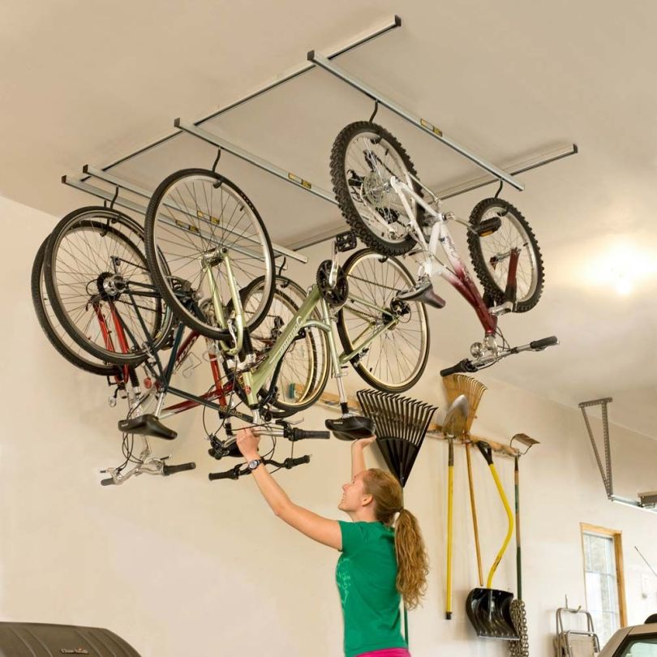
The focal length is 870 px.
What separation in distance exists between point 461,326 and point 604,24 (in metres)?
3.09

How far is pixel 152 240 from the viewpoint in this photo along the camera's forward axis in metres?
3.24

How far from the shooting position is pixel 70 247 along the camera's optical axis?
442 cm

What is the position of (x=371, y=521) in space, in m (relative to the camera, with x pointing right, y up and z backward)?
(0.15, -0.69, -3.09)

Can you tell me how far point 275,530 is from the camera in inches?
195

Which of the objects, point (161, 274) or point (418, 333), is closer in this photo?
point (161, 274)

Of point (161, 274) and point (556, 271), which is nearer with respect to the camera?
point (161, 274)

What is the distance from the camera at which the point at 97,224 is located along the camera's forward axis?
3.78 meters

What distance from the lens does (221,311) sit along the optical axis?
3.49 metres

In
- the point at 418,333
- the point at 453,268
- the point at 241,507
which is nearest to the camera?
the point at 453,268

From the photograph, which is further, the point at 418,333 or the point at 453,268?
the point at 418,333

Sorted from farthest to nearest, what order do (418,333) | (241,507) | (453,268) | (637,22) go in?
(418,333) > (241,507) > (453,268) > (637,22)

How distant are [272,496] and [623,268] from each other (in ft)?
10.2

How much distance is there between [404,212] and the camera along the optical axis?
3742mm

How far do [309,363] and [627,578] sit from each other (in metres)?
5.16

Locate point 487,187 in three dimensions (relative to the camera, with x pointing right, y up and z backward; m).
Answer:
(0.80, 0.70, -4.34)

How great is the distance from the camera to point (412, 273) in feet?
17.5

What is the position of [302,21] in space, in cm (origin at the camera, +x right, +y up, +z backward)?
(-9, 109, -307)

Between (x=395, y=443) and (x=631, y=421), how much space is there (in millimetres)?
4015

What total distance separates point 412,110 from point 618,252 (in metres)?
1.92

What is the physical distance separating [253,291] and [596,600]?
5.36 m

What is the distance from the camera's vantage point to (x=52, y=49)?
321 cm

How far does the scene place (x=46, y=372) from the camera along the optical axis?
13.6 ft
